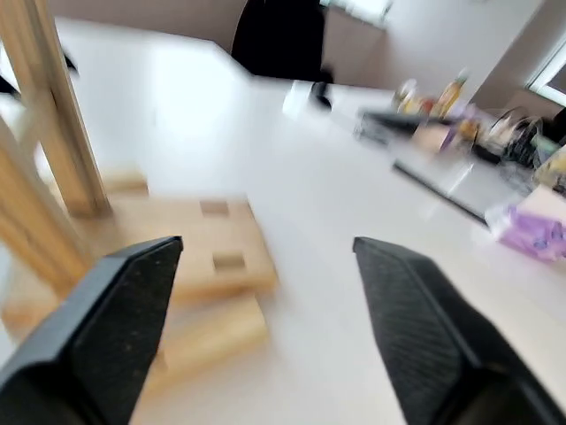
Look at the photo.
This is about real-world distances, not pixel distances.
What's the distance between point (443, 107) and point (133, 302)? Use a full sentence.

The estimated distance from point (133, 302) to point (443, 107) is 120.0 cm.

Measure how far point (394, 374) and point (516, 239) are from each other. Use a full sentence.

Measured in 3D, the distance from point (394, 374) to point (516, 239) is 61.6 cm.

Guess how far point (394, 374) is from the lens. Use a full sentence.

Point (394, 374) is at a depth of 7.3 cm.

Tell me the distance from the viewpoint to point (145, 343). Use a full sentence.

The estimated depth of point (145, 343) from the camera is 7.5 cm.

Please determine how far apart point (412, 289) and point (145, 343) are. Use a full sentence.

The distance separating point (412, 289) and point (145, 343) is roughly 7.3 cm.

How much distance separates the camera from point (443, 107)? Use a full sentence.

Point (443, 107) sits 97.7 cm from the camera.

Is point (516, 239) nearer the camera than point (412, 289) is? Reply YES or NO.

NO

